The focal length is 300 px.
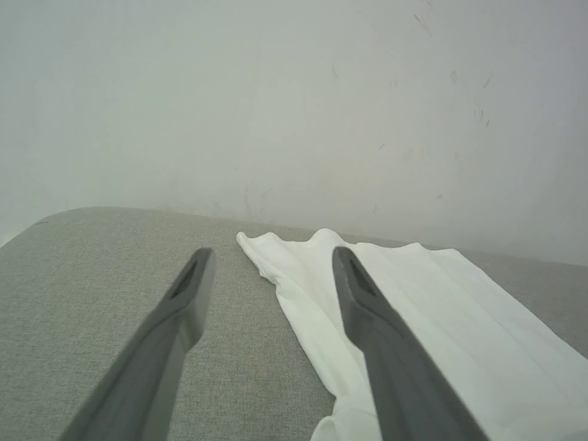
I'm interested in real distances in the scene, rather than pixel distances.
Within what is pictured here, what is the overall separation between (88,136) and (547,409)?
0.711m

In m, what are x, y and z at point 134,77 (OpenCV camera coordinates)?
(-0.264, -0.237, 0.475)

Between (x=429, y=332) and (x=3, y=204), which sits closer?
(x=429, y=332)

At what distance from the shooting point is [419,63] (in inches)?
19.55

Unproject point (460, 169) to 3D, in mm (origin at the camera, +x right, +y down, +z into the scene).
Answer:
(332, -101, 599)

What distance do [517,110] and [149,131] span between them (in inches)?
26.54

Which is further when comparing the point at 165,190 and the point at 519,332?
the point at 165,190

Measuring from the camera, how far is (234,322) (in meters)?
0.287

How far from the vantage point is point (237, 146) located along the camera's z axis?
54.9cm

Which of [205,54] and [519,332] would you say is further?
[205,54]

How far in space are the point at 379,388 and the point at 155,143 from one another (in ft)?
1.868

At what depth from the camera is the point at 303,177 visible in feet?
1.934

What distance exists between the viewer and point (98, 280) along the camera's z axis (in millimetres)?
311

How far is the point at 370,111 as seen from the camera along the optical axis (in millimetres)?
531

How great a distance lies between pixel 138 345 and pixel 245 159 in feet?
1.706

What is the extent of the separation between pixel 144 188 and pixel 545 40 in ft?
2.525

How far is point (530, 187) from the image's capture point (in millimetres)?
627

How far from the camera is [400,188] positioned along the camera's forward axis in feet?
2.011

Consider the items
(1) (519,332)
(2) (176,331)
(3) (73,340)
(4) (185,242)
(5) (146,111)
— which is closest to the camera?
(2) (176,331)

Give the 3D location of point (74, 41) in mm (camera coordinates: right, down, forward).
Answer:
(-346, -281, 439)

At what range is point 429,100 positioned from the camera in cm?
52.7

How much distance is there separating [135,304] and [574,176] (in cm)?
83.0

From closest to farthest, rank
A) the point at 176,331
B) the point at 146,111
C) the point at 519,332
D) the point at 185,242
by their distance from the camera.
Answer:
the point at 176,331, the point at 519,332, the point at 185,242, the point at 146,111
